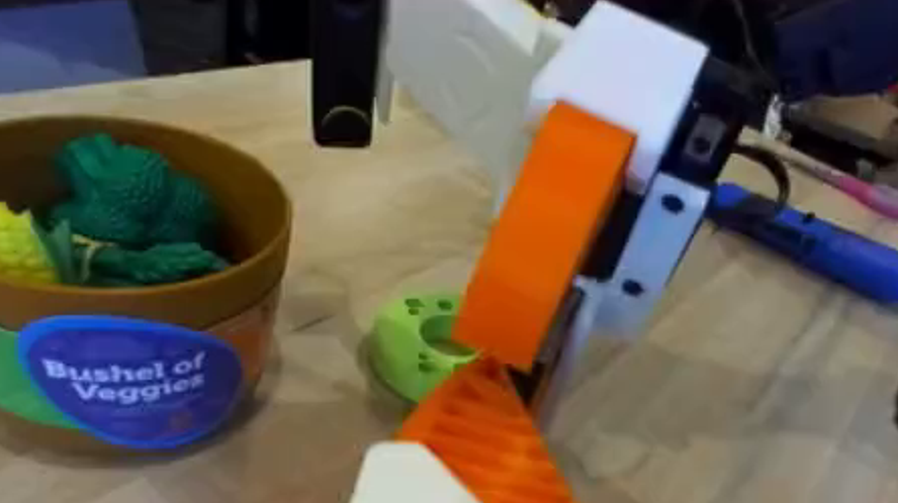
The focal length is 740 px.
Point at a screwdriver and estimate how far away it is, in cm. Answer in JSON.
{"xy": [828, 247], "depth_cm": 64.7}
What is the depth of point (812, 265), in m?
0.667
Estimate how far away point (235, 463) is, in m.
0.331
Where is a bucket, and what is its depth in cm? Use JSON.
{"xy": [122, 366], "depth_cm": 27.4}
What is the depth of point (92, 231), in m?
0.314
